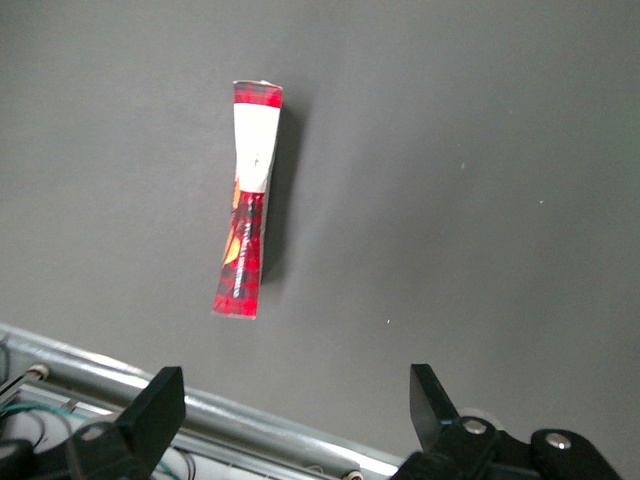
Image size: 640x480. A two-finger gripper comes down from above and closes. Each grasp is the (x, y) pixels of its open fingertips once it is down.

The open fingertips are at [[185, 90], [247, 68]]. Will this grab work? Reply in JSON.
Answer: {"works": false, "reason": "slips"}

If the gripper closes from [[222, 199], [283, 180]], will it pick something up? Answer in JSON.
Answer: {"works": true}

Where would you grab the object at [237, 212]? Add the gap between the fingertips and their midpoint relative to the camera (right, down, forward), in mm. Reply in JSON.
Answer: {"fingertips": [[223, 199], [276, 206]], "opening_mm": 50, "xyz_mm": [-68, -40, 365]}

